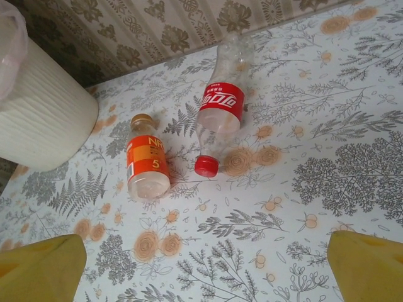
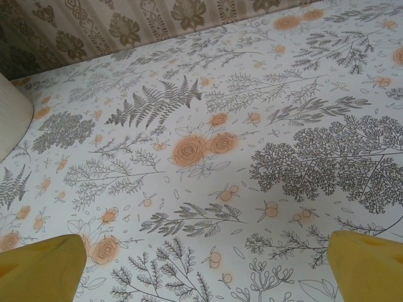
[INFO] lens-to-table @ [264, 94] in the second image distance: 31.5 centimetres.
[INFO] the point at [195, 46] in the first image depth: 55.3 centimetres.
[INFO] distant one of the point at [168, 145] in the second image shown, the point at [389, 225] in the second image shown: The point at [168, 145] in the second image shown.
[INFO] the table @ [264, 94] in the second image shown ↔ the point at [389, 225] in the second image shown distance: 19.2 centimetres.
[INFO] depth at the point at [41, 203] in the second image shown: 32.4 centimetres.
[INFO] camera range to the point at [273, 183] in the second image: 24.4 centimetres.
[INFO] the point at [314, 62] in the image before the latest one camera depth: 36.2 centimetres.
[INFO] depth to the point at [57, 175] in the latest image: 34.6 centimetres.
